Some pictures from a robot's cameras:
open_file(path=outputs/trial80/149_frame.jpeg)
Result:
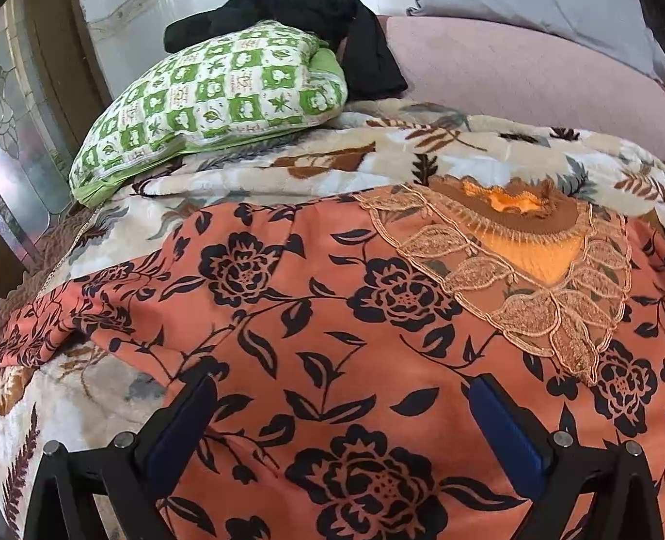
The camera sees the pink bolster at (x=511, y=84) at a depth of 13.3 inches.
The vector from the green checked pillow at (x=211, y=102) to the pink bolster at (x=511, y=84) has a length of 17.5 inches.
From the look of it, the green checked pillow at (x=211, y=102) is 13.0 inches from the camera.
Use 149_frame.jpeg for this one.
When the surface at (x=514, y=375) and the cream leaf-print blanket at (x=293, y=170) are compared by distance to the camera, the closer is the surface at (x=514, y=375).
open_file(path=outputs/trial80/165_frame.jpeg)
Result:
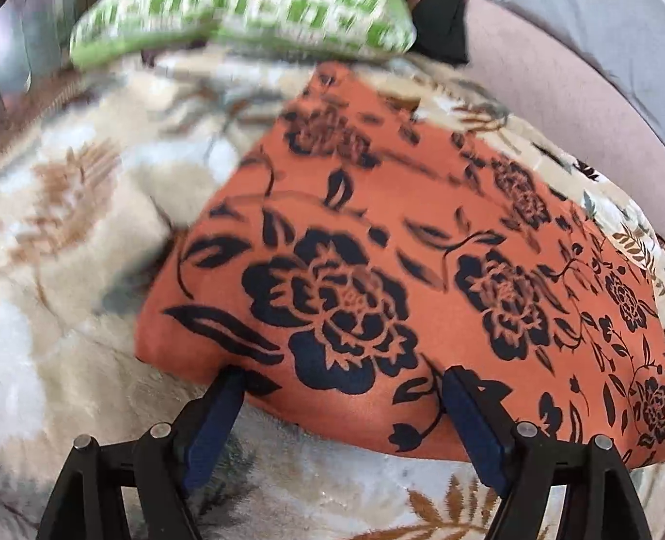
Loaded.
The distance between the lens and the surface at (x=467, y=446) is 3.1 inches.
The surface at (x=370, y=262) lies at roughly 5.4 inches from the camera.
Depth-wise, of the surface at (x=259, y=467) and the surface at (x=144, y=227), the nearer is the surface at (x=259, y=467).
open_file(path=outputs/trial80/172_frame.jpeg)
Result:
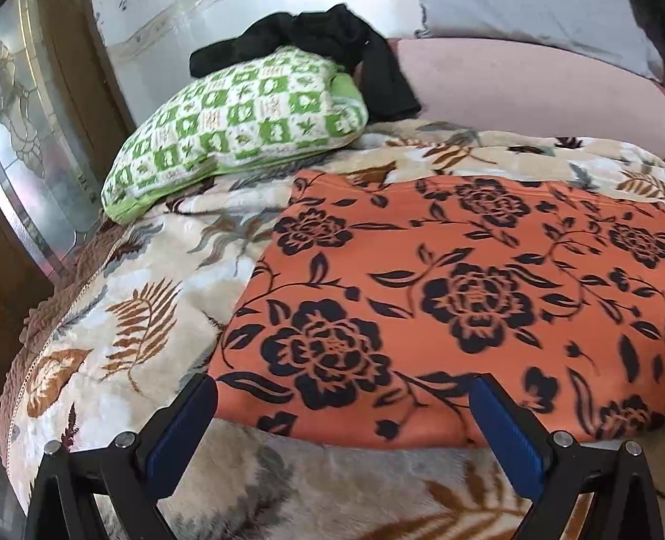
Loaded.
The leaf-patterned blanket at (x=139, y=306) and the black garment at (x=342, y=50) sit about 21.3 inches from each other.
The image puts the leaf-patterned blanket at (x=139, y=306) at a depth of 11.7 inches.
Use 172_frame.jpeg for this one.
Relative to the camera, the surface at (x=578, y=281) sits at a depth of 6.7 inches.
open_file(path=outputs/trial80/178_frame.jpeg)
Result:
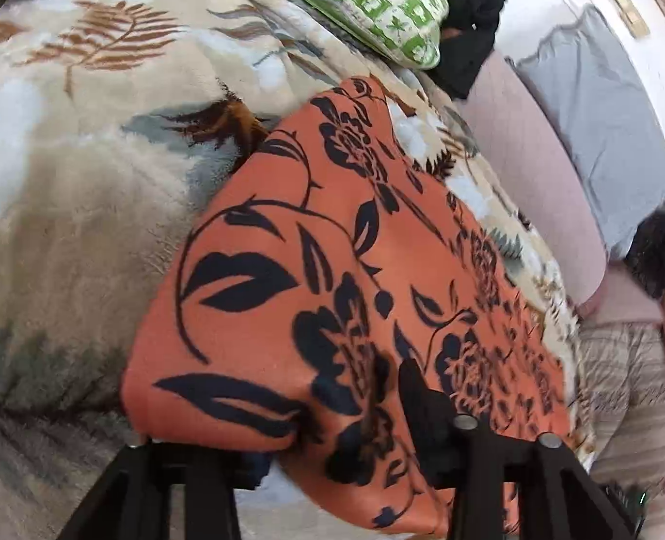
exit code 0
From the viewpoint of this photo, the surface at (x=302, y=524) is 3.6 inches away.
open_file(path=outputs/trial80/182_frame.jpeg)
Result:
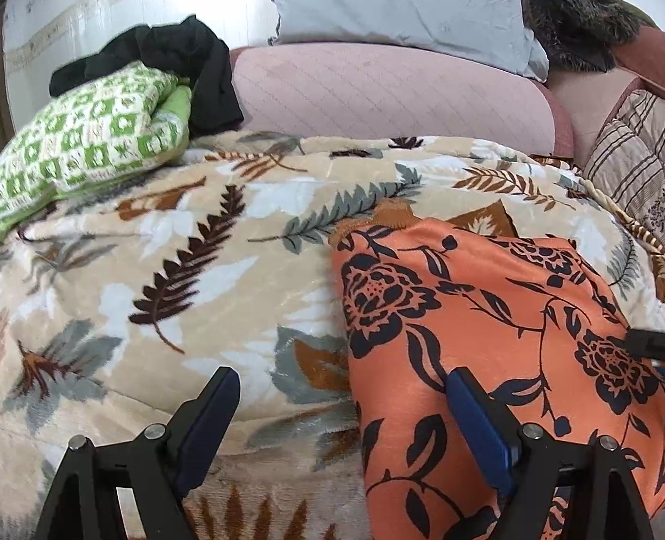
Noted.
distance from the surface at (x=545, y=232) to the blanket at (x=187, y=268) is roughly 16.0 inches
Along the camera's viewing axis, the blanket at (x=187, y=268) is 10.0 inches out.
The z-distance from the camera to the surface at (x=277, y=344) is 7.8 inches.
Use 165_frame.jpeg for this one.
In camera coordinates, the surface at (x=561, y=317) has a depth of 6.3 inches.
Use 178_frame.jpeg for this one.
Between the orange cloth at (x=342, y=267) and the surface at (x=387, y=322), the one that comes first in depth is the orange cloth at (x=342, y=267).
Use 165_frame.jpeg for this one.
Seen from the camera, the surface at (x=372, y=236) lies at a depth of 5.7 inches.
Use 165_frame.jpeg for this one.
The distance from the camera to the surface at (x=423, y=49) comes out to 13.1 inches.
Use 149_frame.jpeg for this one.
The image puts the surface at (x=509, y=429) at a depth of 2.8 inches.
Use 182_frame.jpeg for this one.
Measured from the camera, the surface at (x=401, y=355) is 5.0 inches away.
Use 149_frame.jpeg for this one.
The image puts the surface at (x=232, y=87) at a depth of 12.8 inches.
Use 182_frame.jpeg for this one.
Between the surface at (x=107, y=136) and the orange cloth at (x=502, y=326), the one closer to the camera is the orange cloth at (x=502, y=326).
